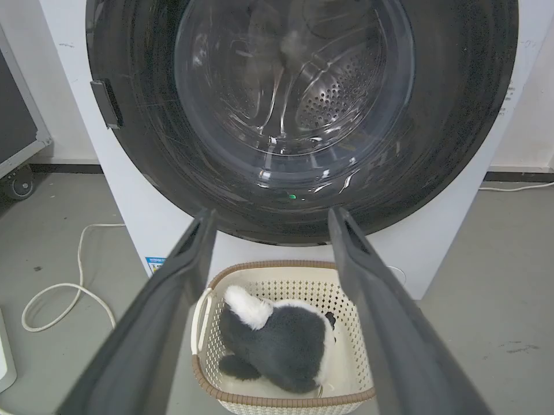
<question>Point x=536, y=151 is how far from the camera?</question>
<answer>94.1cm.</answer>
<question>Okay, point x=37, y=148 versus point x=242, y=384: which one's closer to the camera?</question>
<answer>Point x=242, y=384.</answer>
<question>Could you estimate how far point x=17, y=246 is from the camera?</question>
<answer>83.5cm.</answer>
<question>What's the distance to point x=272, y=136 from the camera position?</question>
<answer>43.7cm.</answer>
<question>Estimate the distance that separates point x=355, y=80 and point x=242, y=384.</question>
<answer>53.7cm.</answer>
